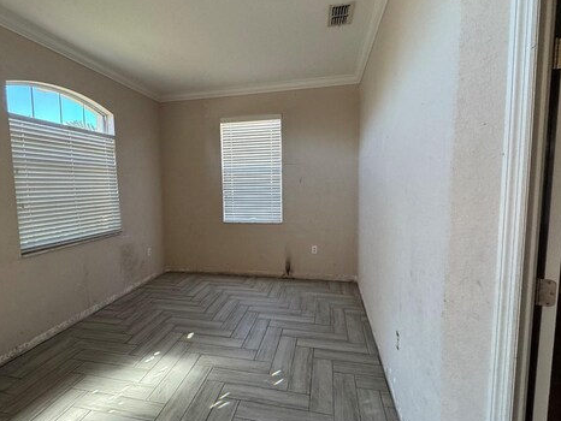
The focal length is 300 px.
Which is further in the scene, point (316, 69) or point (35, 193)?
point (316, 69)

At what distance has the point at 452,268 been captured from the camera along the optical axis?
108 cm

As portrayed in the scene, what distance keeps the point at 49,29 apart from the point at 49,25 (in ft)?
0.23

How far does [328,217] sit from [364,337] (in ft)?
5.91

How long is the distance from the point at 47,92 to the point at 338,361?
3417 millimetres

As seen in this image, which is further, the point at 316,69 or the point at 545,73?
the point at 316,69

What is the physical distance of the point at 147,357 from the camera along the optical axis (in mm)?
2249

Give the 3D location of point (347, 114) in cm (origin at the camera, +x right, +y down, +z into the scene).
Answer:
(82, -123, 402)

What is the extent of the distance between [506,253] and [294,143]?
335cm

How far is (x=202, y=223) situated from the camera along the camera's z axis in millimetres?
4427

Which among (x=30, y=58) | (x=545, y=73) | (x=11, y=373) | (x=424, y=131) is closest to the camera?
(x=545, y=73)

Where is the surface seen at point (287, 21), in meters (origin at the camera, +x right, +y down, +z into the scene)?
(0.03, -1.53, 2.48)

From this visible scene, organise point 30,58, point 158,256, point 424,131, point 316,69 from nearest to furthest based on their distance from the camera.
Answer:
point 424,131 < point 30,58 < point 316,69 < point 158,256

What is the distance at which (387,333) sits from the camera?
2.17 m

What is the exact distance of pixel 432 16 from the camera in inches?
50.2

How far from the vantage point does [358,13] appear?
8.01ft

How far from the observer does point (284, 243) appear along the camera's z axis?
430 centimetres

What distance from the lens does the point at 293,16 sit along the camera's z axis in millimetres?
2414

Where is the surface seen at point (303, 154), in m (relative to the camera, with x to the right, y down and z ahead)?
(0.28, -0.75, 4.15)

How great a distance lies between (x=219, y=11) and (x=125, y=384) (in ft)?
9.12

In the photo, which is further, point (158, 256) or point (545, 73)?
point (158, 256)

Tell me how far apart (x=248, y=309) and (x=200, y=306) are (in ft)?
1.82

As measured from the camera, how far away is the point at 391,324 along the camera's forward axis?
79.9 inches
